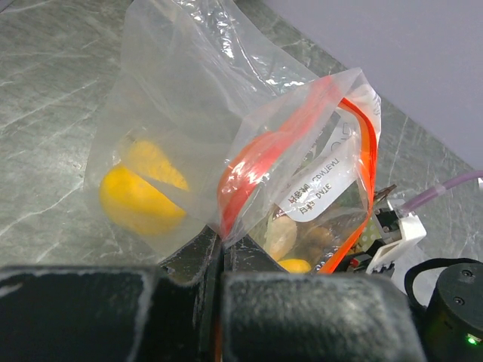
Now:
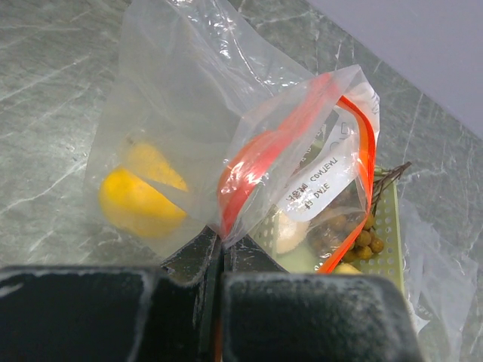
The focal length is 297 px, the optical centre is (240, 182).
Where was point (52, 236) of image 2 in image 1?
[58, 248]
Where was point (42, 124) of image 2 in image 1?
[52, 143]
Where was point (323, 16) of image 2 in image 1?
[314, 45]
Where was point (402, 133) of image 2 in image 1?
[388, 155]
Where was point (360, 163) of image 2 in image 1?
moved
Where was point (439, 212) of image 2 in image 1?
hidden
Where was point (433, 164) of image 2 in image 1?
[418, 183]
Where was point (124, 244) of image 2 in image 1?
[125, 256]
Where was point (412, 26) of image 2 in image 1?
[396, 56]
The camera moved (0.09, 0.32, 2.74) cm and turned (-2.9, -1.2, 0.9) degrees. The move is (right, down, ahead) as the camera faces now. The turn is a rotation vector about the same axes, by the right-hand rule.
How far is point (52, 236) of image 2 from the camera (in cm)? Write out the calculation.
In image 1: (58, 248)
Lens distortion: small
Corrected for the turn = (58, 248) rotated by (2.9, 1.2, -0.9) degrees = (69, 234)
Shift in x = 69 - 52 = 17 px
Pixels from centre = 69 - 240 = -171 px
Depth = (focal length * move right - pixels from centre * move ahead) / shift = (297 * 0.09 - (-171) * 2.74) / 17 = (26.73 - (-468.54)) / 17 = 495.27 / 17 = 29.1 cm
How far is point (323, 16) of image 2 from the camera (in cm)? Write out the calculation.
In image 1: (314, 45)
Lens distortion: small
Corrected for the turn = (314, 45) rotated by (2.9, 1.2, -0.9) degrees = (320, 24)
Shift in y = 24 - 16 = 8 px, too small to triangulate
Depth: about 63.0 cm
